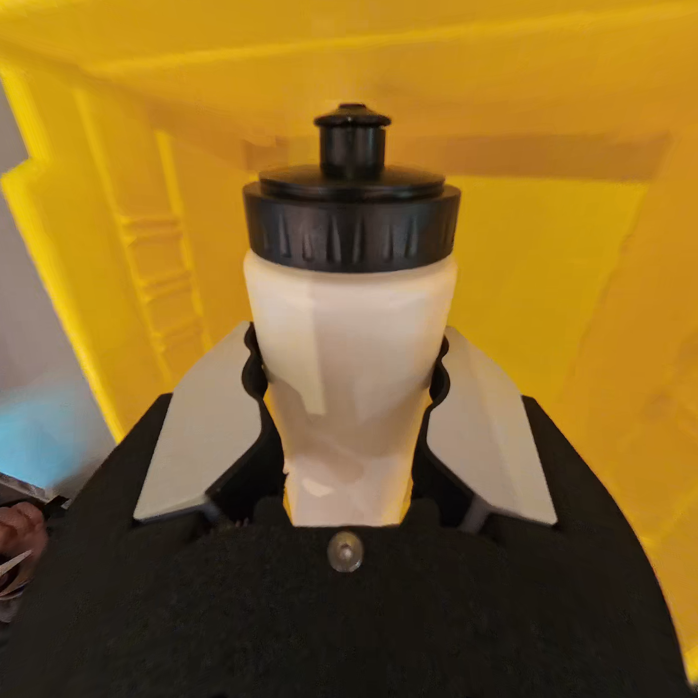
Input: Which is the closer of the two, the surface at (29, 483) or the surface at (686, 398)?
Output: surface at (686, 398)
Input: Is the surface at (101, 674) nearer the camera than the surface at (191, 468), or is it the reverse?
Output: surface at (101, 674)
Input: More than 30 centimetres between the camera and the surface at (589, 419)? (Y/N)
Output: N
